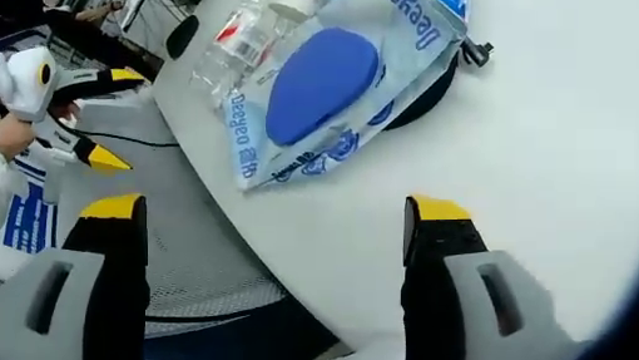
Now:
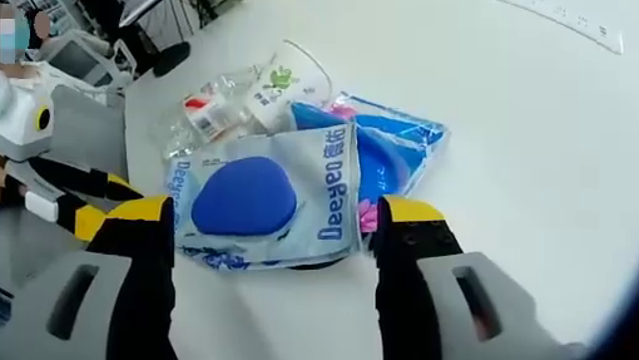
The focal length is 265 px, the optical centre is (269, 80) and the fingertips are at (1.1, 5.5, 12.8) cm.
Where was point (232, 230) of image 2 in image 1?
[322, 116]
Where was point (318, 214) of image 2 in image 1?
[404, 35]
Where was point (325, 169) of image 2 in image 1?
out of view
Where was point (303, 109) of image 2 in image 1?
out of view
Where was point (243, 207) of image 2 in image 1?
[323, 86]
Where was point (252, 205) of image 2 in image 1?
[331, 77]
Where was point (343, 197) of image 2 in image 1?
[419, 2]
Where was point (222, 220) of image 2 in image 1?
[305, 115]
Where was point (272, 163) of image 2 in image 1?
[331, 30]
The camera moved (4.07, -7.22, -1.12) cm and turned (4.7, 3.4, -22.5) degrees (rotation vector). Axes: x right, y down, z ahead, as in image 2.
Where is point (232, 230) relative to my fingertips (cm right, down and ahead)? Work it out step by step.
Same point in image 1: (322, 116)
Lens distortion: too large to triangulate
Estimated depth ≈ 18.4 cm
Right of the camera ≈ -2.9 cm
Down from the camera ≈ 11.8 cm
Offset = (right, down, depth) - fingertips = (-2.9, 11.8, 18.4) - (1.1, 5.5, 12.8) = (-4.0, 6.3, 5.6) cm
Would the fingertips close on that exact spot? no
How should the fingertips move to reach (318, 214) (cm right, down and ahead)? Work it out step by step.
Same point in image 1: (404, 35)
Lens distortion: too large to triangulate
Estimated depth ≈ 15.6 cm
Right of the camera ≈ 3.2 cm
Down from the camera ≈ 8.8 cm
Offset = (right, down, depth) - fingertips = (3.2, 8.8, 15.6) - (1.1, 5.5, 12.8) = (2.1, 3.3, 2.8) cm
Would the fingertips close on that exact spot? no
